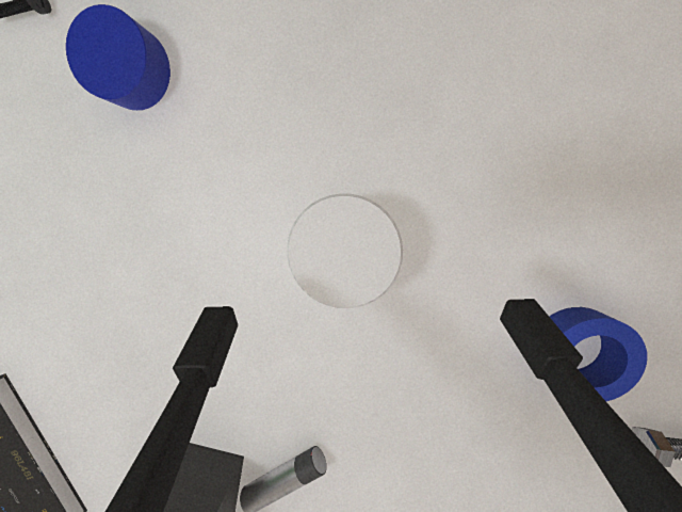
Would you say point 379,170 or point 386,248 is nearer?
point 386,248

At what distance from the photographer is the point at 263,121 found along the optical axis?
17.7 centimetres

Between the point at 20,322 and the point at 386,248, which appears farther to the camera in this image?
the point at 20,322

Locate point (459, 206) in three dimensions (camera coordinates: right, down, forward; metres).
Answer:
(0.072, -0.030, 0.176)

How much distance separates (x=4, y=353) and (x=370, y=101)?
1.056 ft

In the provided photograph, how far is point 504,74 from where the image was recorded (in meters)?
0.162

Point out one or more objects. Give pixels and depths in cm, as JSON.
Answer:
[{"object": "battery", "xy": [283, 480], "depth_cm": 20.0}, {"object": "cylinder", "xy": [344, 251], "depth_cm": 14.2}, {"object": "bolt", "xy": [23, 8], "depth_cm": 17.1}]

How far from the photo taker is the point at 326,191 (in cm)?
18.1

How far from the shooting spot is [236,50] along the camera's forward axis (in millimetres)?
172

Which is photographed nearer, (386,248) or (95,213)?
(386,248)

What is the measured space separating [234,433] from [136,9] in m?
0.284

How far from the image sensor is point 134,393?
218 millimetres

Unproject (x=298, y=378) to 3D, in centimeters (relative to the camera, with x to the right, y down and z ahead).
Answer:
(-2.9, 8.5, 20.5)

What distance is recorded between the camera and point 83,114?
186mm

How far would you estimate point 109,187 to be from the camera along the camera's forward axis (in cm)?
19.2

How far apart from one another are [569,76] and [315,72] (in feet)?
0.460

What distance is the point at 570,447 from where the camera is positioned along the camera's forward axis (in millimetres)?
196

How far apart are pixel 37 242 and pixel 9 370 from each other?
0.108 meters
